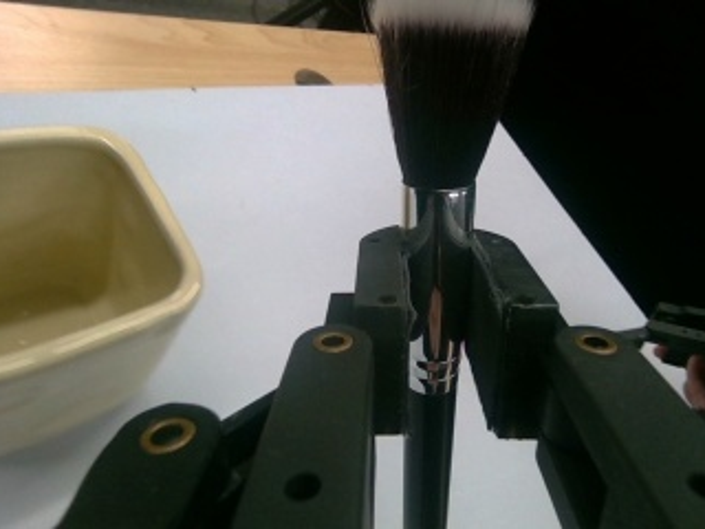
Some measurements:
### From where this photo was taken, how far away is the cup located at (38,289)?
24.3 cm.

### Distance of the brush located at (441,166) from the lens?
8.5 cm.

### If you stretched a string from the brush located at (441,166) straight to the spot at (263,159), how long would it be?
30.7 cm.

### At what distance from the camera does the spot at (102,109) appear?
32.4 cm.

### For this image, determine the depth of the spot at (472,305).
9.3 cm.

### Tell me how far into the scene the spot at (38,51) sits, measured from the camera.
34.6 cm.

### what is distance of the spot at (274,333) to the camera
30.4 cm.

